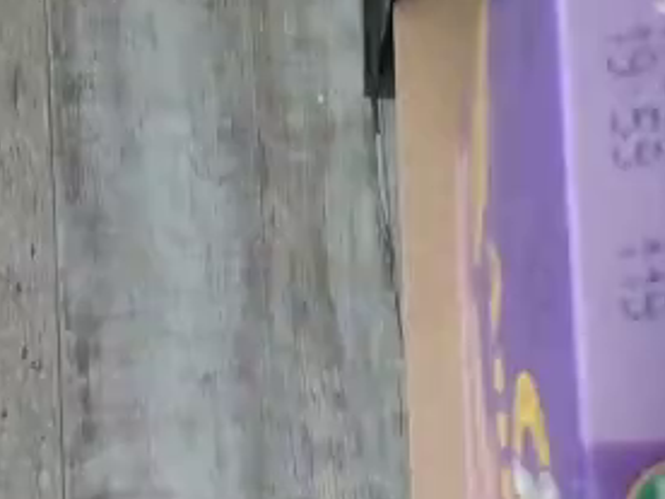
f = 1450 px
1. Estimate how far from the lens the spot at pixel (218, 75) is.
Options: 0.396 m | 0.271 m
0.396 m
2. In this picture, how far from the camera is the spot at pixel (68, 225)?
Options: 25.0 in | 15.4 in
15.4 in
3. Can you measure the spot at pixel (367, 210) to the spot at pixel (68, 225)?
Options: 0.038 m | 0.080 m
0.080 m
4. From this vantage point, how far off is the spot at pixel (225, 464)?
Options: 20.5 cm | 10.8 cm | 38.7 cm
38.7 cm
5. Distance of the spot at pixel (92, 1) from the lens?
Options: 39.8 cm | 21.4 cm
39.8 cm
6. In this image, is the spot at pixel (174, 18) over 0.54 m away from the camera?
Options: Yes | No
No
